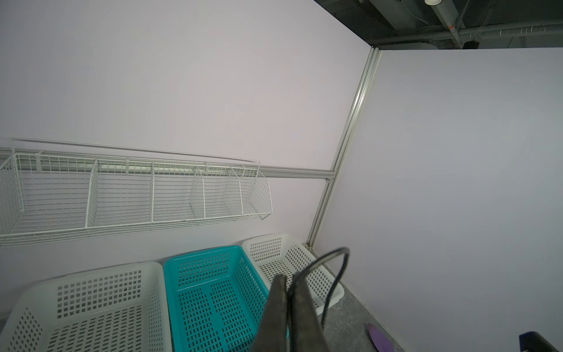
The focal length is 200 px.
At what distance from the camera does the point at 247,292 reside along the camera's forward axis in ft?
2.187

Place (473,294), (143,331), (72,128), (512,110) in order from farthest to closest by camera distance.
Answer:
(473,294), (512,110), (143,331), (72,128)

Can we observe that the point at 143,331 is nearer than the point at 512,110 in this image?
Yes

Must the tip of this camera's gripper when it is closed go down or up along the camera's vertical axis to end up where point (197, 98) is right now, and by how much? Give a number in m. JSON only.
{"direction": "up", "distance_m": 0.247}

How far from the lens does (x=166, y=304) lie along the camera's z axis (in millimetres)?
495

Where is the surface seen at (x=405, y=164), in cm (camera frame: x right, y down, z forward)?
(46.4, -3.2, 76.6)

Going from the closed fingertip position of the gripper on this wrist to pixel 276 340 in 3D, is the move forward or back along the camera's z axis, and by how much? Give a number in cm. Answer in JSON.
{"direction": "back", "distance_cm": 3.5}

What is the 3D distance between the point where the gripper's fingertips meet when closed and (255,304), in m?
0.638

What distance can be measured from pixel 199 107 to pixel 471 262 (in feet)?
3.046

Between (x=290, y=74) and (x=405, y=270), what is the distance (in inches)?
31.35

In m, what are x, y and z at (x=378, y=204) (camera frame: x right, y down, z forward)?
(0.396, 0.121, 0.839)

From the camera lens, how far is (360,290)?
858mm

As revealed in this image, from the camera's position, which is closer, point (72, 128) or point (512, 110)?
point (72, 128)

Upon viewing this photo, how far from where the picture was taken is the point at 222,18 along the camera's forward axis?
521 mm

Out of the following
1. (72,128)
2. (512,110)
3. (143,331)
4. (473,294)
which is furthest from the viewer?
(473,294)

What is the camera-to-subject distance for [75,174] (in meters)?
0.471

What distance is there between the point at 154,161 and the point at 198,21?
1.162 ft

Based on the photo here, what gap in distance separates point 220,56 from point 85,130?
1.189 ft

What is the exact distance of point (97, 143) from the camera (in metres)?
0.475

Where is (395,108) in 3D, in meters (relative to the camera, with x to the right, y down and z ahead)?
(0.447, -0.246, 0.800)

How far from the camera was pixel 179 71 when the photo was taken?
1.675 feet

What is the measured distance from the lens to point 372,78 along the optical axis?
34.71 inches

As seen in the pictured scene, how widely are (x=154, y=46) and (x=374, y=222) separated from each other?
0.924 m

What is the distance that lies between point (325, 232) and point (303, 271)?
100.4 cm

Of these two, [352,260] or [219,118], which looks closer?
[219,118]

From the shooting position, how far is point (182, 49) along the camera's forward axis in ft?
1.635

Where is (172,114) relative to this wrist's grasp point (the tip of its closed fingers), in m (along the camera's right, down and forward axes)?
(-0.304, -0.201, 0.443)
